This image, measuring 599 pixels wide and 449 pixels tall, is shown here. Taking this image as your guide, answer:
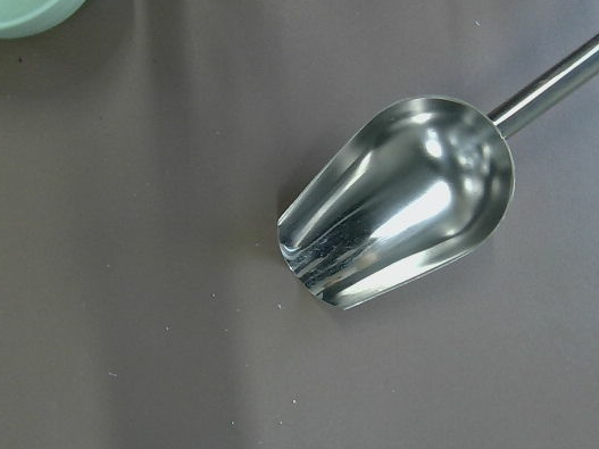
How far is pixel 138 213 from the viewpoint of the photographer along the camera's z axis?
1.132 ft

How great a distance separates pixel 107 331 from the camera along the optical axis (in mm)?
344

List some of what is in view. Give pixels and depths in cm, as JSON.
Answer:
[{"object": "metal scoop", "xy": [396, 205], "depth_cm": 31.5}]

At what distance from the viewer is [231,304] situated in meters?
0.34

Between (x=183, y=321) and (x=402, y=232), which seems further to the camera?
(x=183, y=321)

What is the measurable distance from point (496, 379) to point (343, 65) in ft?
0.75

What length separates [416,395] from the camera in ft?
1.12

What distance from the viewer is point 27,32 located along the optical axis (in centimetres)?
31.0

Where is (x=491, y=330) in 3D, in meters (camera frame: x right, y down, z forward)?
(0.125, 0.069, 0.341)

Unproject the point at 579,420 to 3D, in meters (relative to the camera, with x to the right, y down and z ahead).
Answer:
(0.182, 0.128, 0.339)

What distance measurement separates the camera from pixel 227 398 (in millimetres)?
342

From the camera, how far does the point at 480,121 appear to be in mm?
299

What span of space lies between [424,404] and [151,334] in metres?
0.18

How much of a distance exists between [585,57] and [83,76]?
30.6cm

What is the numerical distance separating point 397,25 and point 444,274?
6.50 inches

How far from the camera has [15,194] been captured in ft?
1.14

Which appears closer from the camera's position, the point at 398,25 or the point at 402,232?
the point at 402,232
